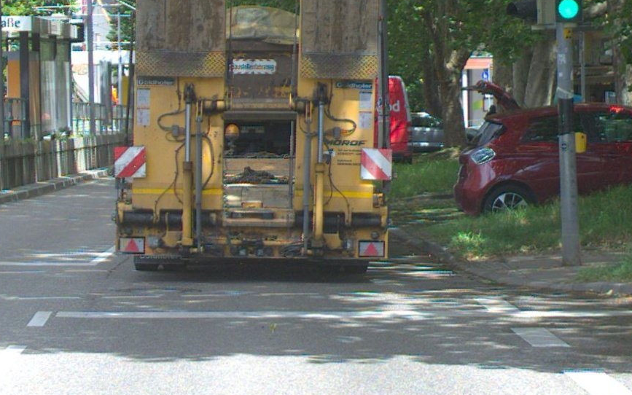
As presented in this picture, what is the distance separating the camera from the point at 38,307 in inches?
781

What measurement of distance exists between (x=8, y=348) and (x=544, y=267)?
9847 millimetres

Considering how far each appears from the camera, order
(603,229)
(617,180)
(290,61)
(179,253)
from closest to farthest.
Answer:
1. (179,253)
2. (603,229)
3. (617,180)
4. (290,61)

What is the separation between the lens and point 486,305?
20.3 metres

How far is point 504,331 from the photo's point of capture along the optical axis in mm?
17954

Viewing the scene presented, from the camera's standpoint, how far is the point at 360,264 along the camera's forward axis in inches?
911

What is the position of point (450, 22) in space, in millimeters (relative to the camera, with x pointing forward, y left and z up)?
(74177, -4011, 5175)

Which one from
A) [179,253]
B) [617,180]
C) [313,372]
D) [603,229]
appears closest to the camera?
[313,372]

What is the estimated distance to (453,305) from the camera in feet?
66.6

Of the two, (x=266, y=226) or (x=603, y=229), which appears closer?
(x=266, y=226)

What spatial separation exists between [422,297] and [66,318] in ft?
12.1

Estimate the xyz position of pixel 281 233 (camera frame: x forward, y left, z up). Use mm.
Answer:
(22903, 313, -331)

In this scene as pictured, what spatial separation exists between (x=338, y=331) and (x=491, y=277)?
22.6 feet

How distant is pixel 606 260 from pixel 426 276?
6.23ft

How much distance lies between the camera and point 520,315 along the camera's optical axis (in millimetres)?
19316

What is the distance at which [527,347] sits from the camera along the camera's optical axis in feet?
54.7

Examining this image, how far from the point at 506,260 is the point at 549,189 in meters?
4.86

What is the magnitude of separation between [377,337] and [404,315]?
1797mm

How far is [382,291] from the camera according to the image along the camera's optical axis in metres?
22.2

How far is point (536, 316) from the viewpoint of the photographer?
63.4ft

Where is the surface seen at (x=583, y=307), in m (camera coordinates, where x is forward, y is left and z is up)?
(20.12, -2.15, -0.87)

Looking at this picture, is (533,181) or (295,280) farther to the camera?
(533,181)

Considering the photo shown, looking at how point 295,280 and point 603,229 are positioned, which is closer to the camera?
point 295,280
